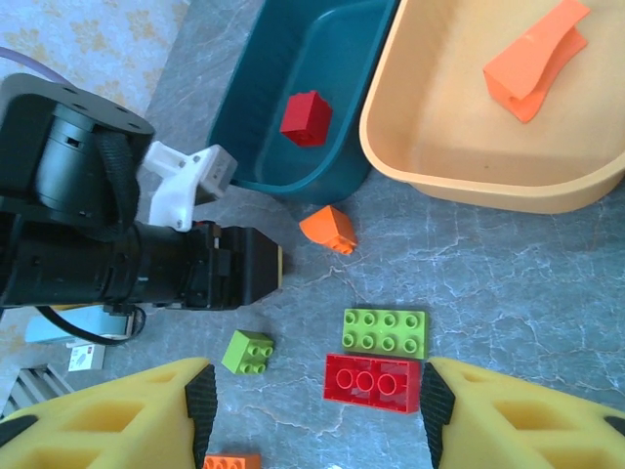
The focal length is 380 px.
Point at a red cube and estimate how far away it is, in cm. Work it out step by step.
Position in the image: (307, 117)
Endpoints: (300, 146), (313, 91)
Apparent span = √((313 - 300)² + (146 - 91)²) = 57 px
True span ≈ 5.3 cm
Depth = focal length · true span / apparent span = 380 · 5.3 / 57 = 35.3 cm
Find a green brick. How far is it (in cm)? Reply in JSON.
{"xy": [389, 332], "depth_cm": 27.0}
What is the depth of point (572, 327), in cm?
21.8
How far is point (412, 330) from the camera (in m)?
0.261
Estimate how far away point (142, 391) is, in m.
0.072
